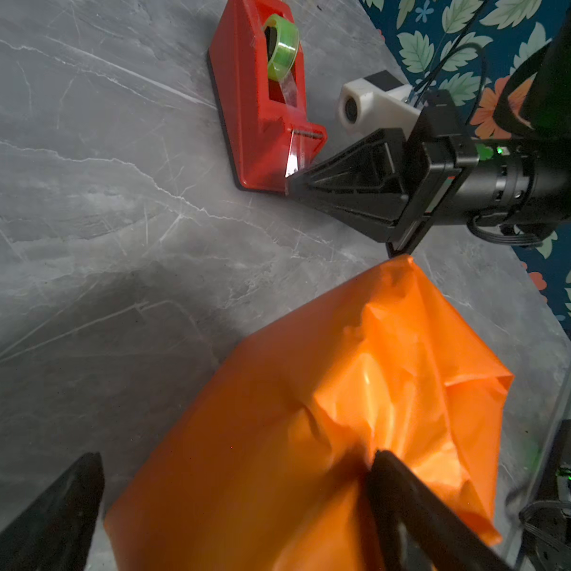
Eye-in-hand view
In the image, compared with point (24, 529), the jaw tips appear higher.
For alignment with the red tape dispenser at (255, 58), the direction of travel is right.
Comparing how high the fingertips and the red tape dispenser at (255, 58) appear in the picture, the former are lower.
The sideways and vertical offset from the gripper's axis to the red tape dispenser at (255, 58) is 1.0 cm to the right and 12.5 cm up.
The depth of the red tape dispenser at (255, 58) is 25.3 cm.
